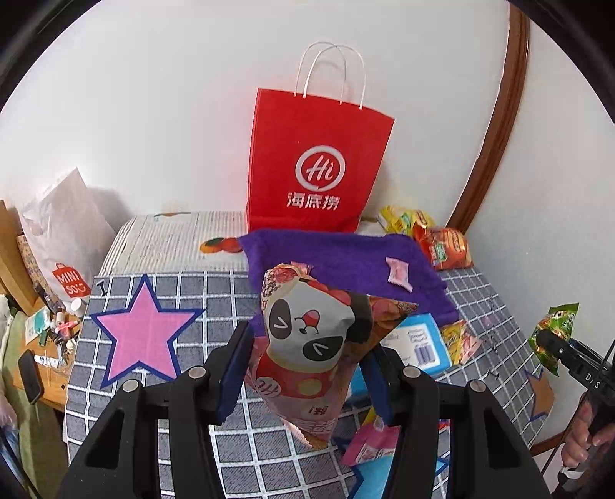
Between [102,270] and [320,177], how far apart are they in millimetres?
431

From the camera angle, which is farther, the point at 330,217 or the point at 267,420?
the point at 330,217

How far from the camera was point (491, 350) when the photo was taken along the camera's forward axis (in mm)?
335

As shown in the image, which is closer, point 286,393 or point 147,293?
point 286,393

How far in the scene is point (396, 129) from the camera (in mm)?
455

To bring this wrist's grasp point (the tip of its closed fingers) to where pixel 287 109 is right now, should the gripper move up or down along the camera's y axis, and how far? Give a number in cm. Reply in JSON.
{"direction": "up", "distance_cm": 26.0}

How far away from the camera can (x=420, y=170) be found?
554mm

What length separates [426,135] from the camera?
47.7 centimetres

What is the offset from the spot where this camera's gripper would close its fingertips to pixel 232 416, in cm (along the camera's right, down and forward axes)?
(-8.0, 13.4, 8.6)

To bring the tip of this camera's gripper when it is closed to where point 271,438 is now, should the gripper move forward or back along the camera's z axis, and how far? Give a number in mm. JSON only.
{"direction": "forward", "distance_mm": 77}

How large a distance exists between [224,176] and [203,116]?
0.140 meters

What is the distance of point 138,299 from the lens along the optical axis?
291mm

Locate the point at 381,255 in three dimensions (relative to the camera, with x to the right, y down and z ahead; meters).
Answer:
(0.157, -0.023, 0.463)

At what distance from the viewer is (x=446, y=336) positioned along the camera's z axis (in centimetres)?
29.7

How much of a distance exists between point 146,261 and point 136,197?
0.183 m

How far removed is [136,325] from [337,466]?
31.6 centimetres

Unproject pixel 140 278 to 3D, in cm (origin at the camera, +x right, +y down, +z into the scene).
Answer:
(-26.2, 1.9, 31.2)

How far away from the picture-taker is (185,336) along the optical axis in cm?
27.6

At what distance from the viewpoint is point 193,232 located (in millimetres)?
431

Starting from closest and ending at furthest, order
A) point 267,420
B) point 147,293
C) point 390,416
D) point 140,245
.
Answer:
point 390,416
point 267,420
point 147,293
point 140,245

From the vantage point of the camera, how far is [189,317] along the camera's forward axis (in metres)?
0.298

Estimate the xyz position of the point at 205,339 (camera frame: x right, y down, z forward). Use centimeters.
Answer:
(-12.9, 9.6, 28.1)

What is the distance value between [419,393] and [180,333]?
30.1 cm

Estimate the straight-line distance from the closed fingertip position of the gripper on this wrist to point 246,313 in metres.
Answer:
0.211

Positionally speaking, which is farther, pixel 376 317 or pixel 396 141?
pixel 396 141

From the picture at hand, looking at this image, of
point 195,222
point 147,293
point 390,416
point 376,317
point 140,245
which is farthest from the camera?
point 195,222

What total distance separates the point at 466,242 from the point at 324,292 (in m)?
0.593
